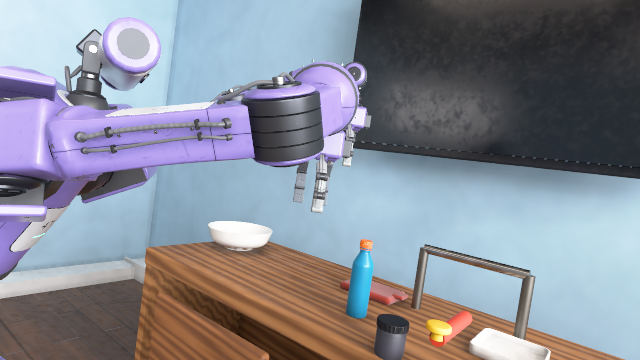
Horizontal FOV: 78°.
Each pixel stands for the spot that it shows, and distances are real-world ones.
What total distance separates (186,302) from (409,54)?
1418 millimetres

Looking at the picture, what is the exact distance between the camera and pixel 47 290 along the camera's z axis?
2.775 meters

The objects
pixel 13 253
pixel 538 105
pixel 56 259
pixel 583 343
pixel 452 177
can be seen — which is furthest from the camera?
pixel 56 259

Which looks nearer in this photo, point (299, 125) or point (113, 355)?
point (299, 125)

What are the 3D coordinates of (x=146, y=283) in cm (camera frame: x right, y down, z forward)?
(-62.5, 37.3, 142.1)

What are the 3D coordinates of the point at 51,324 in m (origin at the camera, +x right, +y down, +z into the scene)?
(-1.584, 0.852, 2.328)

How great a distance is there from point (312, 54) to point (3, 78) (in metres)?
2.141

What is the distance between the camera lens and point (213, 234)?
4.979ft

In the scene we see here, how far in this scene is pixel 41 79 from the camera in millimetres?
506

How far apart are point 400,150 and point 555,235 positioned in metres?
0.730

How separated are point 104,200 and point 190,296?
2084 millimetres

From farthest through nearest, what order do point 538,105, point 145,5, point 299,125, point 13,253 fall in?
point 145,5 → point 538,105 → point 13,253 → point 299,125

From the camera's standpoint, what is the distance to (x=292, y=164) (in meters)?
0.480

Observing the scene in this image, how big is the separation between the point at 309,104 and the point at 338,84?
0.570ft

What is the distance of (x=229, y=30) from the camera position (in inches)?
118.57

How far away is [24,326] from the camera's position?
226.2 cm

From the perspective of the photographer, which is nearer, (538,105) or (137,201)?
(538,105)

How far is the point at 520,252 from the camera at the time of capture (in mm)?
1712

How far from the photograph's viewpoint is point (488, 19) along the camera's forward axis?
1.577 m

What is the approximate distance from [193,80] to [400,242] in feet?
7.289

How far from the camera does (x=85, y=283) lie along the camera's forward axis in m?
2.969

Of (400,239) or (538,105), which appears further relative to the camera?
(400,239)

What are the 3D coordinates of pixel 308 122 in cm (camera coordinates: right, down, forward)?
(-1.4, -6.8, 46.5)
